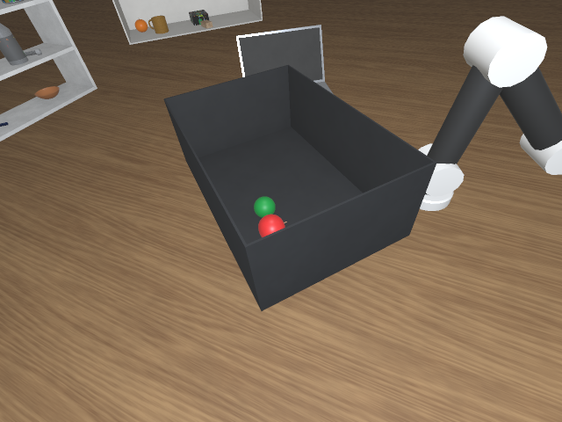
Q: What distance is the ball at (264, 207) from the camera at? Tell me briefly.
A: From the viewpoint of this photo, the ball at (264, 207) is 76cm away.
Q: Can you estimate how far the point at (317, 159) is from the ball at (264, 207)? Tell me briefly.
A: A string stretched from the ball at (264, 207) to the point at (317, 159) would measure 30cm.
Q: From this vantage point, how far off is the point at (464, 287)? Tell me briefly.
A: The range from the camera to the point at (464, 287) is 63cm.
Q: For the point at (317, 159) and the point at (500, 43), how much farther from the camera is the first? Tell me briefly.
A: Depth-wise, the point at (317, 159) exceeds the point at (500, 43) by 45cm.
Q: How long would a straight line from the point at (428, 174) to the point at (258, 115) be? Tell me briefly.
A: A string stretched from the point at (428, 174) to the point at (258, 115) would measure 62cm.
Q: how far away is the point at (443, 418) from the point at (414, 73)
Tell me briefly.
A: The vector from the point at (414, 73) to the point at (443, 418) has a length of 134cm.
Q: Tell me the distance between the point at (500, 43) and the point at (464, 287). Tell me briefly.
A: The vector from the point at (500, 43) to the point at (464, 287) has a length of 46cm.
